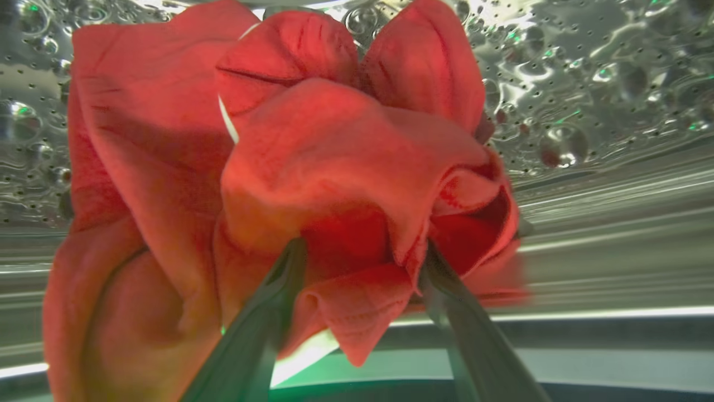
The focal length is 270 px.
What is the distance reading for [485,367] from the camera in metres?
0.057

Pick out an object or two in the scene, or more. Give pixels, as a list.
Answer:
- red clothes (335,156)
